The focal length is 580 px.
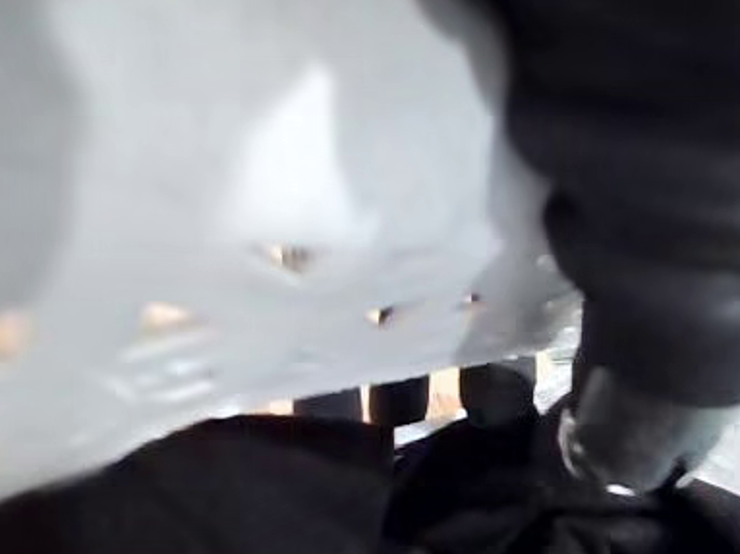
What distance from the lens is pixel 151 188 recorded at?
1.83 inches

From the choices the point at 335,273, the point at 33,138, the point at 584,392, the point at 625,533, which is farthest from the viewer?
the point at 625,533

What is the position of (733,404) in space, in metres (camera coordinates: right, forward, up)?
(0.049, 0.076, -0.017)

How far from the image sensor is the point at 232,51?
0.05 meters

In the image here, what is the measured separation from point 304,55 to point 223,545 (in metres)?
0.06

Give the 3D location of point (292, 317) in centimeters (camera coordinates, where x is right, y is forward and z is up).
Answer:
(-0.9, 6.6, -0.5)

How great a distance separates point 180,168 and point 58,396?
0.099 feet

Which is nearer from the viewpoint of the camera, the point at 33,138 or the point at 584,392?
the point at 33,138

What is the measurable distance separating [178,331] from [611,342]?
0.05 metres

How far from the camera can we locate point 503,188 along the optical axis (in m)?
0.07

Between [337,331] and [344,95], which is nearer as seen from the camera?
[344,95]

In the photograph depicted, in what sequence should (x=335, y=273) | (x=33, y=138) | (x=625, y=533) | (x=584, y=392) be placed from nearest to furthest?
(x=33, y=138)
(x=335, y=273)
(x=584, y=392)
(x=625, y=533)

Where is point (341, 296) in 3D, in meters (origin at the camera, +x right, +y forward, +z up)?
(-0.003, 0.066, -0.002)

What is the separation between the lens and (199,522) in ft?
0.26

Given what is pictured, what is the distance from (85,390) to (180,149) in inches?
1.22

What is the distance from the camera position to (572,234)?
0.06 m

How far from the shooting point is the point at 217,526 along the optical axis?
0.08 meters

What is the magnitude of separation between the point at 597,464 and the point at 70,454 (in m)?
0.08

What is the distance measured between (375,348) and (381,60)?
4.2 centimetres

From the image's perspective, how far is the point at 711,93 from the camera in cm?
4.8

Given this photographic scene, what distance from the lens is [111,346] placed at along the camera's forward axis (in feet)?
0.19

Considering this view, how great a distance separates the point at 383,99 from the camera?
54 mm

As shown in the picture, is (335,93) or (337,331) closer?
(335,93)
